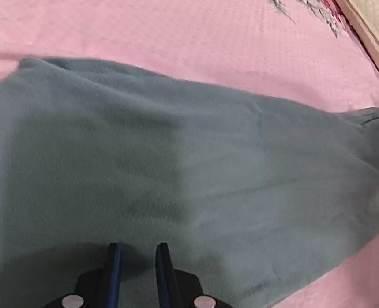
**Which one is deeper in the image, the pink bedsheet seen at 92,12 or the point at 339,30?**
The point at 339,30.

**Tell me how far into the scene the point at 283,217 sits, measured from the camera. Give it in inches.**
7.0 inches.

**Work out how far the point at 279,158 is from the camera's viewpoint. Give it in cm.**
20.1 centimetres.

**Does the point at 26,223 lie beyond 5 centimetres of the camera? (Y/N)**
Y.

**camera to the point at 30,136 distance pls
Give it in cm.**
12.6 centimetres.

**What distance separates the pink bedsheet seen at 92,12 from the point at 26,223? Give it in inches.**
6.7 inches.

